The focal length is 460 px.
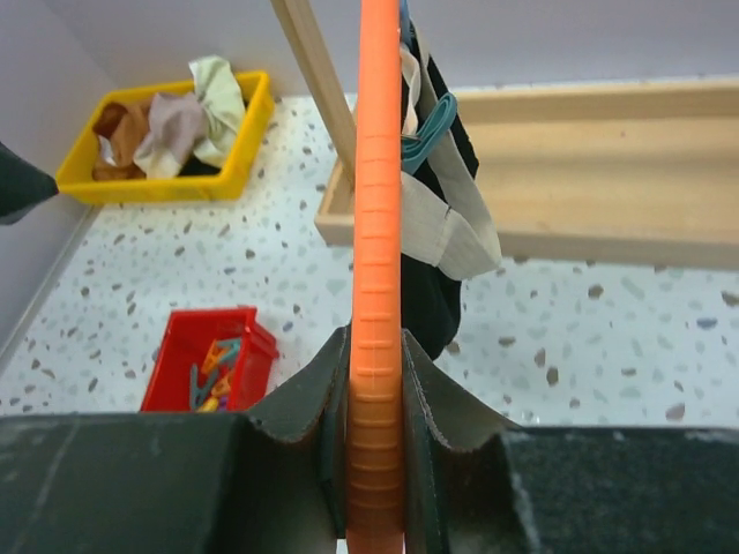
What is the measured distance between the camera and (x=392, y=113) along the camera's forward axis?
0.101 metres

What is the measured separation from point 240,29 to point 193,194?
0.923 ft

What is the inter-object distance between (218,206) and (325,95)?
30.6 centimetres

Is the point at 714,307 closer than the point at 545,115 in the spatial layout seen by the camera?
Yes

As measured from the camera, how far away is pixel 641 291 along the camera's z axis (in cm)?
50.2

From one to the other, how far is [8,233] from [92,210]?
0.132 meters

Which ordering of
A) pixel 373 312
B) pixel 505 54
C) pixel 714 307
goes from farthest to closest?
pixel 505 54 > pixel 714 307 > pixel 373 312

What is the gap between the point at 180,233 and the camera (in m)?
0.738

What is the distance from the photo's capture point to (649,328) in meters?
0.482

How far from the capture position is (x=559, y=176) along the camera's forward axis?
23.40 inches

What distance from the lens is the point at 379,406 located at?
0.319 feet

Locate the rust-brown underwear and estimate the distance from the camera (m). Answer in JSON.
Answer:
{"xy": [116, 125], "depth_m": 0.817}

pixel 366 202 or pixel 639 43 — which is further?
pixel 639 43

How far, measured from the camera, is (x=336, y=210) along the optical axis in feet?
2.059

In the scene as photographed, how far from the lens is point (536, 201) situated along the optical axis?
585 mm

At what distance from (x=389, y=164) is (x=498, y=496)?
76mm

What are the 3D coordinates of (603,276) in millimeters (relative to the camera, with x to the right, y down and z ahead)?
(259, -9, 521)

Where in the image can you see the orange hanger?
(377, 208)

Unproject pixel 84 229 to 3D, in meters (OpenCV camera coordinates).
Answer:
(-0.531, -0.099, 0.812)

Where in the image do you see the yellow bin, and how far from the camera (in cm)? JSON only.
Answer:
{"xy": [150, 187], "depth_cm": 73.9}
